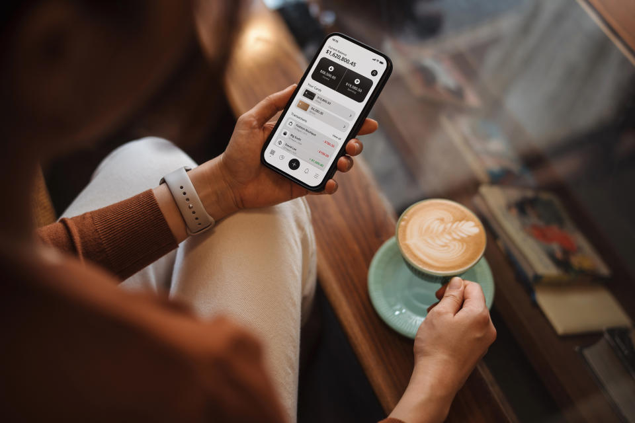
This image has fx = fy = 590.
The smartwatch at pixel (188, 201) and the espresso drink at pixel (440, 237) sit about 24.8 cm from each other.
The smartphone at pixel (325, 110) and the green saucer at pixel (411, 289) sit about 20.7 cm from each other.
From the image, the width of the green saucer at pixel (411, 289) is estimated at 13.0 cm.
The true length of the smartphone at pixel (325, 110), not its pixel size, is 15.6 cm.
